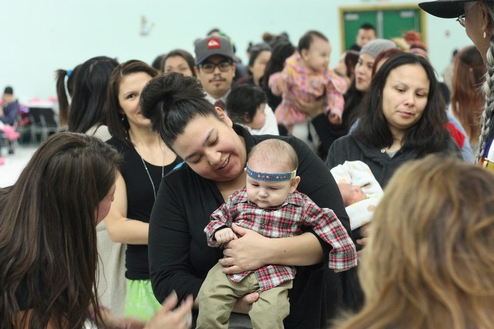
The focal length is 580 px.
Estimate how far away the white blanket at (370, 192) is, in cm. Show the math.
Opposite edges: (345, 161), (367, 223)
Real size ≈ 30.2 cm
Size in pixels = √((367 − 345)² + (223 − 161)²) = 66 px
Distance = focal length × real size ÷ size in pixels = 580 × 30.2 ÷ 66 = 265.4 cm
